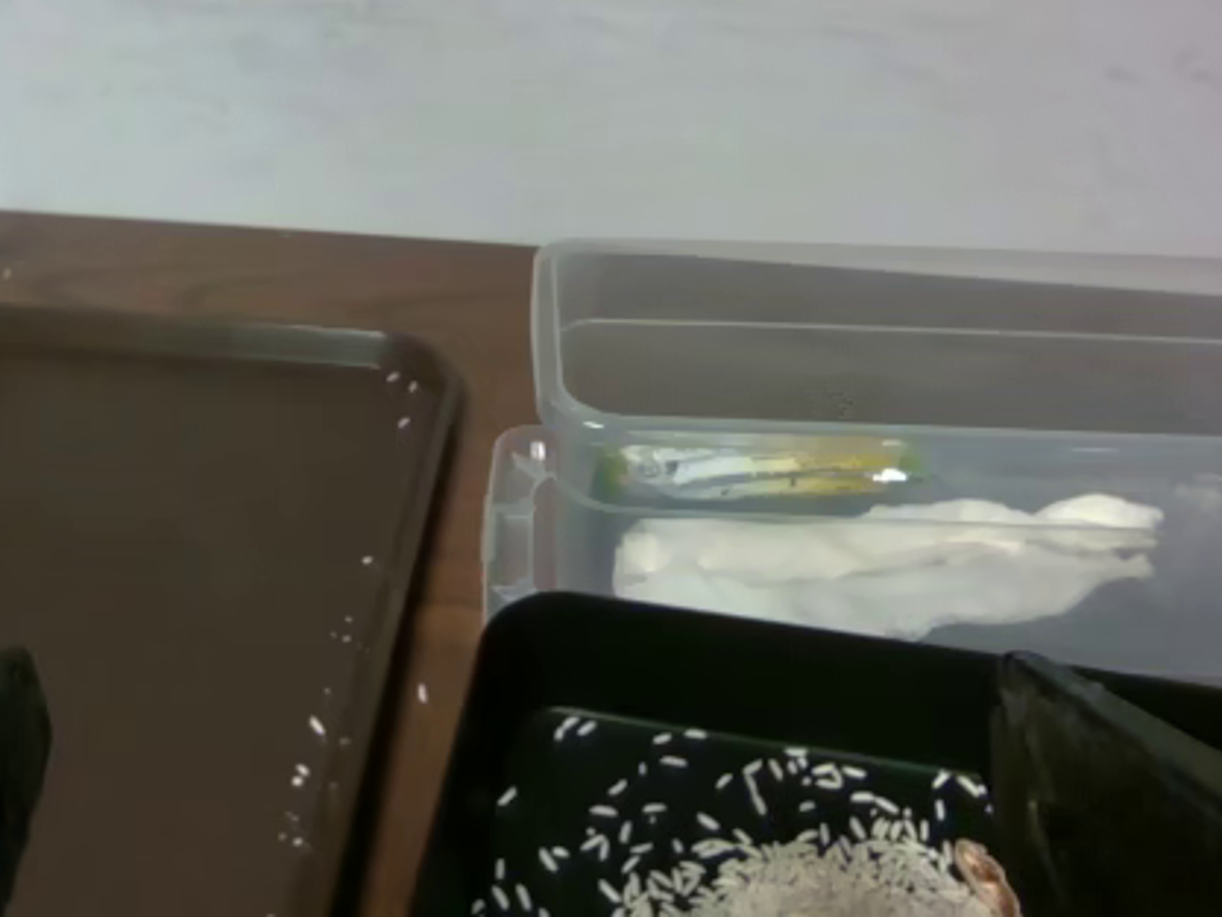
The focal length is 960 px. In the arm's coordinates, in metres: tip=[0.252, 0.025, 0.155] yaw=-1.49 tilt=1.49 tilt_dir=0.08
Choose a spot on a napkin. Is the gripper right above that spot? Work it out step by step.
Napkin: at (895, 561)
Going straight down, the gripper lands: below the image
Error right in the image ≈ 0.136 m
Error up in the image ≈ 0.197 m
Image right, in the arm's axes = (cos(yaw), sin(yaw)) = (cos(-1.49), sin(-1.49)) = (0.081, -0.997)
Image up, in the arm's axes = (-sin(yaw), cos(yaw)) = (0.997, 0.081)
Move = error right × image right + error up × image up = 0.136 × (0.081, -0.997) + 0.197 × (0.997, 0.081) = (0.207, -0.120) m
Target = tip + move = (0.252, 0.025) + (0.207, -0.120) = (0.459, -0.095) m
Length of the move = √(0.207² + (-0.120)²) = 0.239 m
Lined up (within 0.02 m)? 0.239 ≥ 0.02, so no
